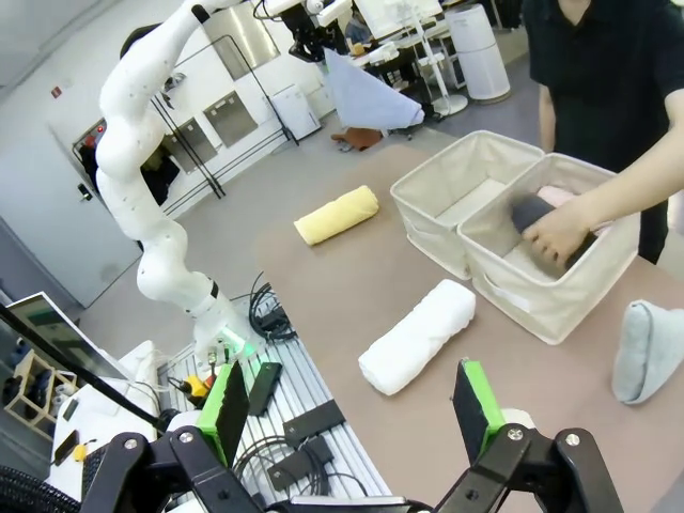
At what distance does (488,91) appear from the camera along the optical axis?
294.0 centimetres

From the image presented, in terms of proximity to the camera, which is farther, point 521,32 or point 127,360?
point 521,32

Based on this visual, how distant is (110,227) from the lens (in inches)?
143.54

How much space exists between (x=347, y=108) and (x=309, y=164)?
115.16 inches

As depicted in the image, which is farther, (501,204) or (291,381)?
(291,381)

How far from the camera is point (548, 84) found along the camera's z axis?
0.641 meters

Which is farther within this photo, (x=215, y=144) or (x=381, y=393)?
(x=215, y=144)

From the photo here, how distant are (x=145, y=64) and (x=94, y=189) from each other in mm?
3650

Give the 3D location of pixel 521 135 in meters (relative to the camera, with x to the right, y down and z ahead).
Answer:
(1.245, -0.928, 2.491)

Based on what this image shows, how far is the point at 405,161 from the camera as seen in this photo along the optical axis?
45.29 inches

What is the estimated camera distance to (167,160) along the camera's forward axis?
12.194 feet

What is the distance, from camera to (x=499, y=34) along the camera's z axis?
12.349 ft

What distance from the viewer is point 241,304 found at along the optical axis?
119.3cm

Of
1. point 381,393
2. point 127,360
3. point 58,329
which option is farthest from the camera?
point 127,360

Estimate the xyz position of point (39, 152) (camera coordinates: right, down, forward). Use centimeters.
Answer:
(-314.9, -114.9, 295.2)

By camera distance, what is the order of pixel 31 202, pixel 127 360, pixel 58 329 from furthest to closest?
pixel 31 202, pixel 127 360, pixel 58 329

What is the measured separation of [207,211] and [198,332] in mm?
3090

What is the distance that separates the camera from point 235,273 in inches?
107.54

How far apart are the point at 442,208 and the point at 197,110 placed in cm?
362.9

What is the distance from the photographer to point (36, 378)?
6.677ft

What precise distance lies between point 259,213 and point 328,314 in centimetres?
259.3

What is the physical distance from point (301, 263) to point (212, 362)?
0.373m

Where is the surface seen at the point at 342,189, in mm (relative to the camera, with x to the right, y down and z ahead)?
(-15, -232, 1188)
